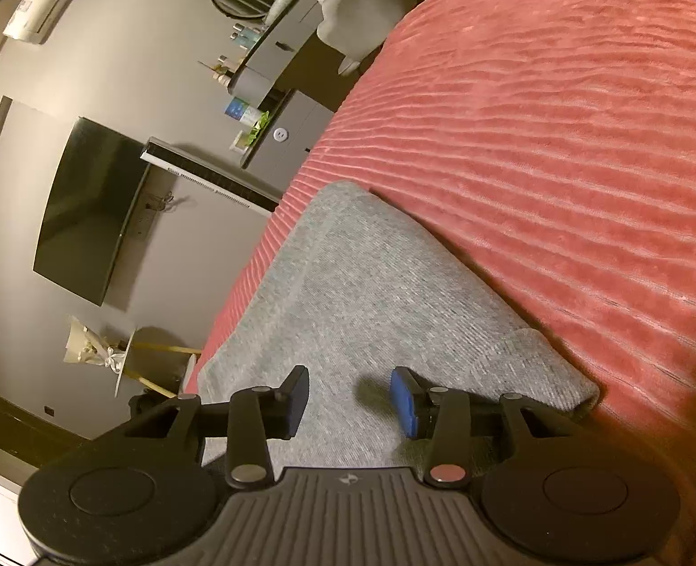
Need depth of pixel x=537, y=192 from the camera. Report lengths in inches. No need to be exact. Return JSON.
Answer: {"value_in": 6}
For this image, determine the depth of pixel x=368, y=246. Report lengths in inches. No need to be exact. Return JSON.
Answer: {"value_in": 8}
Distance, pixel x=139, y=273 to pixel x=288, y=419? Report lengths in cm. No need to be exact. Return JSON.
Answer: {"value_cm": 213}
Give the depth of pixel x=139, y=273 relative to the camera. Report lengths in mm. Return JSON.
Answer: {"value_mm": 1795}
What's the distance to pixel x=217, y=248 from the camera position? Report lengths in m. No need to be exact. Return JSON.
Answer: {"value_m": 1.87}
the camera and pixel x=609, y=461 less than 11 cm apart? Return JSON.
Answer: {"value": true}
